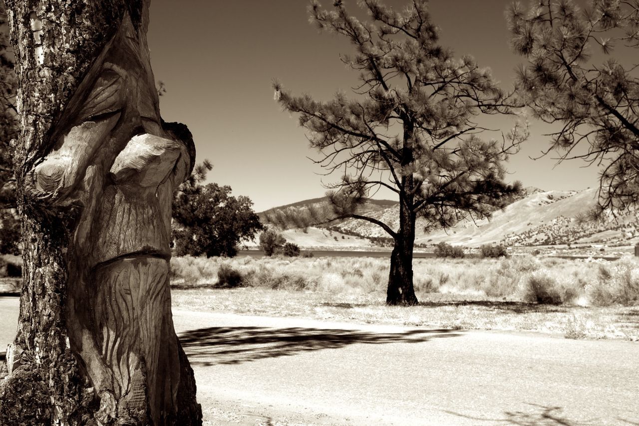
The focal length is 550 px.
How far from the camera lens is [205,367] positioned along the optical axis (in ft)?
21.4

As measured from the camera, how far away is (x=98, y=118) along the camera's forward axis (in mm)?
2584

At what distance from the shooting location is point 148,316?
8.61 feet

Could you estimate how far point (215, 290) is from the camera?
60.1ft

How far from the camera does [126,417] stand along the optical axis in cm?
248

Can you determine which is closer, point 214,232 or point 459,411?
point 459,411

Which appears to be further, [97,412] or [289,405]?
[289,405]

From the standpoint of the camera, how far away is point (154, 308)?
8.73 ft

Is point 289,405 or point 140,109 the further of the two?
point 289,405

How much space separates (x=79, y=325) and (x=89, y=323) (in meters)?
0.04

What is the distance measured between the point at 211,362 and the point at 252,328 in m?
2.93

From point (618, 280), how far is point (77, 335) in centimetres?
1451

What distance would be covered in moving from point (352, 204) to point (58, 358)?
439 inches

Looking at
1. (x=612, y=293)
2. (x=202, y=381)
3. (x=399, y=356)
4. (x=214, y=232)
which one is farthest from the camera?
(x=214, y=232)

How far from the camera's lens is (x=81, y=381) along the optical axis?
8.21 feet

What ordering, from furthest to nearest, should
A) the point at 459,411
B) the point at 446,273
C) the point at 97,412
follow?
the point at 446,273
the point at 459,411
the point at 97,412

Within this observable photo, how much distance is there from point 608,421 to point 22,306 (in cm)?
426

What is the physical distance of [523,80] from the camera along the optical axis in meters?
9.29

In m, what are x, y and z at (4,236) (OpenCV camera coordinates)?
(-11.74, 0.89, 20.39)

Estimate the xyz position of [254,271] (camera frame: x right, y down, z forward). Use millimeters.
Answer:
(-2513, 2272, 21094)

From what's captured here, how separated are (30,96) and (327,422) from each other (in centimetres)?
307

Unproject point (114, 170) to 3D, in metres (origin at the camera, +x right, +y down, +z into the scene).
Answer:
(-0.95, -0.20, 2.54)

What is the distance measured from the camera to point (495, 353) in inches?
281
